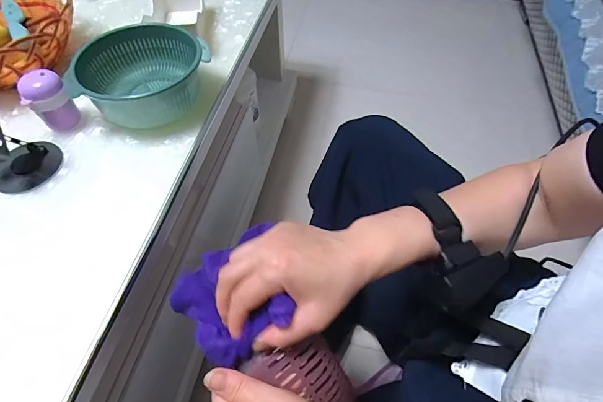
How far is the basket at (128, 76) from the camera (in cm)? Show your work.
Edges: (63, 77), (199, 76)
True size ≈ 19.1 cm
Size in the image = sqrt((199 - 63)^2 + (77 - 76)^2) = 136 px
Focal length ≈ 360 px
Distance from the camera = focal length * true size / size in the image = 360 * 19.1 / 136 = 50.6 cm
